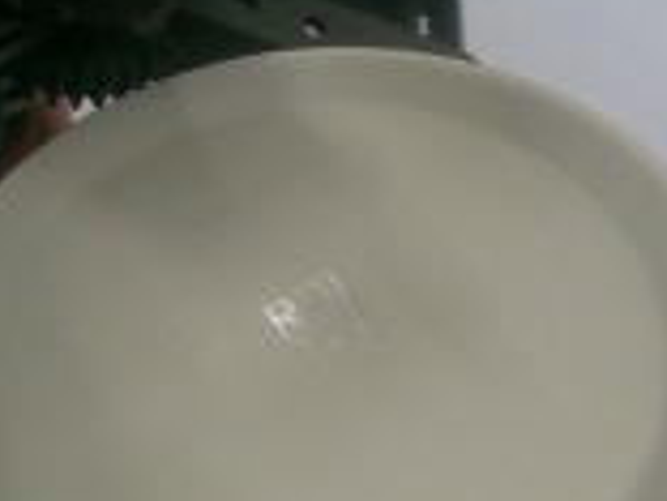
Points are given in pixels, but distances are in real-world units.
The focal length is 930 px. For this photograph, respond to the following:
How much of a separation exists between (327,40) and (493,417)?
0.067 meters

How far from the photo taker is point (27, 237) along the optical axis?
85 mm

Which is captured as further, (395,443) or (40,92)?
(40,92)

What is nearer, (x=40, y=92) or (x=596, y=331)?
(x=596, y=331)

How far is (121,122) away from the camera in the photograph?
0.094 meters

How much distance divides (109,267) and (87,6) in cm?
4.0

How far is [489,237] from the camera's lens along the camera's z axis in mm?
88

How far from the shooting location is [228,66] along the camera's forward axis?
0.099 meters

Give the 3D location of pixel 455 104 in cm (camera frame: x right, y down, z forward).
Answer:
(1.2, -1.5, 9.7)

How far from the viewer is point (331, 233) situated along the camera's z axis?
3.44 inches

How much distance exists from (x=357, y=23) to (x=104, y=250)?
6.1 cm

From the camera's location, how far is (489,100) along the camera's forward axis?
0.097 meters

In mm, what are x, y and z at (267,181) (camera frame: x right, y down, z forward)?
(-7, -7, 90)

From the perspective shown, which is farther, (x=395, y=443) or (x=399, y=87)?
(x=399, y=87)

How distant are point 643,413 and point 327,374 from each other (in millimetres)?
26

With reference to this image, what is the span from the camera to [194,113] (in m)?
0.095

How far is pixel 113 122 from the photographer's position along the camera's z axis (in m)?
0.094

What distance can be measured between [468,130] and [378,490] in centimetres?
4.0

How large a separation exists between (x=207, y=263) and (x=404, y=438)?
0.024 meters

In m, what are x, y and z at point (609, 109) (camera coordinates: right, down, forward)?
(0.105, -0.054, 0.361)

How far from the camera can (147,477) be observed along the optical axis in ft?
0.236
